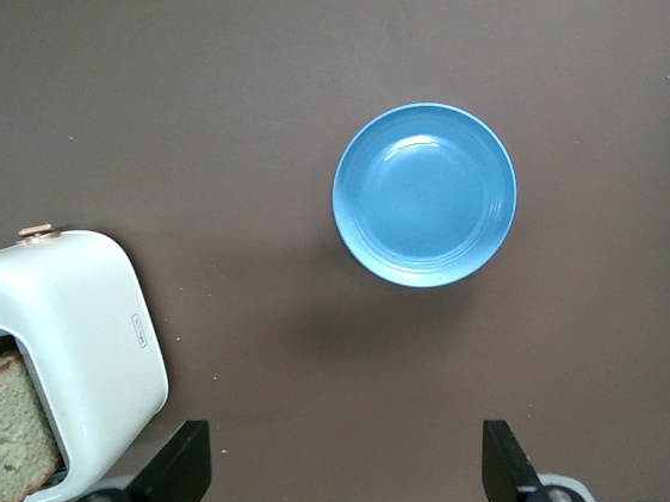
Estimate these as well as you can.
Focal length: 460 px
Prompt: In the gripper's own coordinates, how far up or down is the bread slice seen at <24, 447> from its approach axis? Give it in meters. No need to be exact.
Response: down: 0.11 m

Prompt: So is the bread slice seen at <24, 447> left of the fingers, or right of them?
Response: left

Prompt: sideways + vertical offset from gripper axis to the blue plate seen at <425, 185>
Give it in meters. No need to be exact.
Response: right: 0.06 m, up: 0.11 m

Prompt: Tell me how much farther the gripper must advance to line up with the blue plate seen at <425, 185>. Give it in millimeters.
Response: 361 mm

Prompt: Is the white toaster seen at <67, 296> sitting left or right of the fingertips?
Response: left

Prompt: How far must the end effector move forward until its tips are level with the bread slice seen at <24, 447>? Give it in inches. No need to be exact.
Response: 8 in

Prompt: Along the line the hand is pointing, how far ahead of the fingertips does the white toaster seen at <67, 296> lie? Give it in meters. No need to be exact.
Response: 0.24 m

